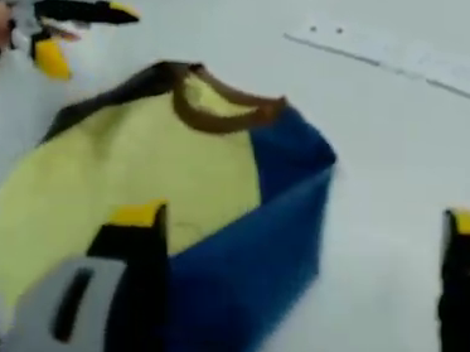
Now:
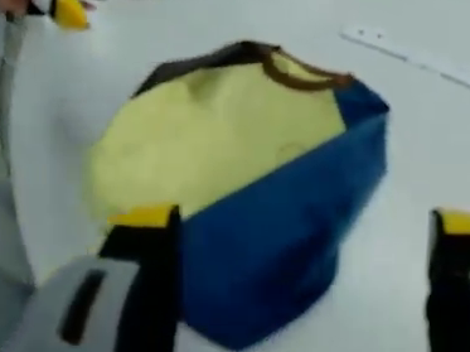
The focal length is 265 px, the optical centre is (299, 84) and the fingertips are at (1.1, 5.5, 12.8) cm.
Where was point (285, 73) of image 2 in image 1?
[195, 107]
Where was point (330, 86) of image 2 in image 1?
[248, 124]
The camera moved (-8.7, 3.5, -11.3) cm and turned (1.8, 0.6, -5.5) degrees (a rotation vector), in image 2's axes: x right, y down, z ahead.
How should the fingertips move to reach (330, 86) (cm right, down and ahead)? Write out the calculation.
In image 1: (248, 124)
Lens distortion: small
Corrected for the turn = (248, 124) rotated by (-1.8, -0.6, 5.5) degrees = (241, 127)
Shift in x = 241 - 330 = -89 px
Pixels from centre = 241 - 299 = -58 px
Depth = (focal length * move right - pixels from centre * move ahead) / shift = (265 * (-8.7) - (-58) * (-11.3)) / (-89) = (-2305.5 - 655.4) / (-89) = -2960.9 / (-89) = 33.3 cm
Right of the camera = (x - centre x) * depth / focal length = (330 - 299) * 33.3 / 265 = 3.9 cm
Down from the camera = (y - centre y) * depth / focal length = (86 - 84) * 33.3 / 265 = 0.3 cm
Offset = (right, down, depth) - fingertips = (3.9, 0.3, 33.3) - (1.1, 5.5, 12.8) = (2.8, -5.2, 20.5) cm
Is that point where the fingertips would close? no
